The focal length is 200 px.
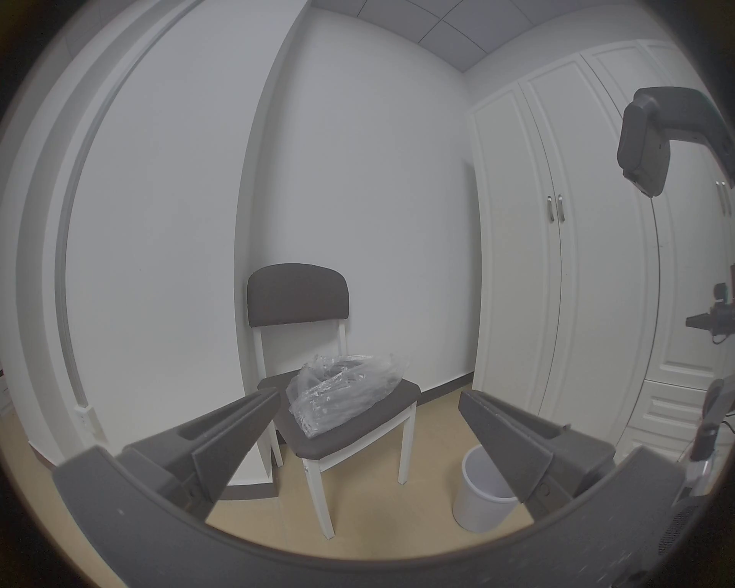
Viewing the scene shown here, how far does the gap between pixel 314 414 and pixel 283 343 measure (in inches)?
18.02

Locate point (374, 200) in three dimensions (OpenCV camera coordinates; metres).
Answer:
(0.034, -0.439, 0.873)

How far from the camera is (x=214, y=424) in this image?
0.05m

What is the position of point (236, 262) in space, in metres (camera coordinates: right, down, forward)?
(-0.338, -0.082, 0.447)

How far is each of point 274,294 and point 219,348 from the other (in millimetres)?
239

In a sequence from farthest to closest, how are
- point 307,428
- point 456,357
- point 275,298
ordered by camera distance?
point 456,357
point 275,298
point 307,428

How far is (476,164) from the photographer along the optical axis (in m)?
0.87

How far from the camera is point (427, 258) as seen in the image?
102.6 centimetres

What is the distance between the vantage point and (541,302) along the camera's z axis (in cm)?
65.3

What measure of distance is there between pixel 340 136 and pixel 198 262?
81.9 cm

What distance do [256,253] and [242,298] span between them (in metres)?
0.23

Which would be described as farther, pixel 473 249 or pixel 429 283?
pixel 473 249

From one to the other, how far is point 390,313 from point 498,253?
1.997 feet

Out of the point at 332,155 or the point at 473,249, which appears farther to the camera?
the point at 473,249

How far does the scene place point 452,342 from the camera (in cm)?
116.3

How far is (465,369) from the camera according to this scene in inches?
49.46

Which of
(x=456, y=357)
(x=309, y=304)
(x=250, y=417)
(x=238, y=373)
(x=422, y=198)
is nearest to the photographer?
(x=250, y=417)

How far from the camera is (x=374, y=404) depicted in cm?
44.9

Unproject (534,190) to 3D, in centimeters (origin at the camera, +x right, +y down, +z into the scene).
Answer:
(71.6, -44.7, 62.7)

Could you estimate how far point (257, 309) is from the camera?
559 mm

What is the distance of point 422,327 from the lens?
104.4 centimetres

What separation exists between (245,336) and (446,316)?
102.7 cm

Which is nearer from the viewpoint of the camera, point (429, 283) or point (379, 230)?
point (379, 230)
